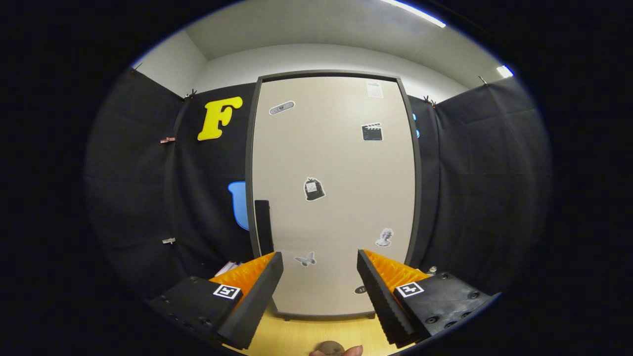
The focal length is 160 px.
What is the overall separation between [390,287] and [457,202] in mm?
982

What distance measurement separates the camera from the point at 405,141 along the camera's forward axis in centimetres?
32.0

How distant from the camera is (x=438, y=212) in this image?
826mm

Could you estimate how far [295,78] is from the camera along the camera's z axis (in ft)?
1.050

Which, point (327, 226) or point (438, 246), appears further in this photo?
point (438, 246)

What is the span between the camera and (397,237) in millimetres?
329

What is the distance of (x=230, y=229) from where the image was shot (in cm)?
75.4

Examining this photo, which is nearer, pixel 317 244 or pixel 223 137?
pixel 317 244

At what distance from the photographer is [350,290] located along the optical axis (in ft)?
1.150

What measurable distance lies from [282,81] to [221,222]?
2.687 ft

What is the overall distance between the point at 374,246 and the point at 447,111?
3.606ft

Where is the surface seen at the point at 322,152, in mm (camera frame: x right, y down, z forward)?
(4, -75, 325)

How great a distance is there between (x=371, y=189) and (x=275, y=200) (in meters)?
0.201

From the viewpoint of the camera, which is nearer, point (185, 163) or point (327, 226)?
point (327, 226)

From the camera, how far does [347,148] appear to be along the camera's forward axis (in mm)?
324

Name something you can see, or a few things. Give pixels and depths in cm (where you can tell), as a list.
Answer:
- butterfly (306, 260): 33.6 cm
- clapperboard (372, 132): 32.2 cm
- dark vertical handle (263, 226): 32.2 cm
- shoe cabinet (333, 198): 32.7 cm
- bust (384, 238): 33.0 cm
- wooden floor (317, 333)

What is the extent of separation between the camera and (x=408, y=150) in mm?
321

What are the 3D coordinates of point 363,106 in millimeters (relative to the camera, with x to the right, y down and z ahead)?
(99, -206, 321)
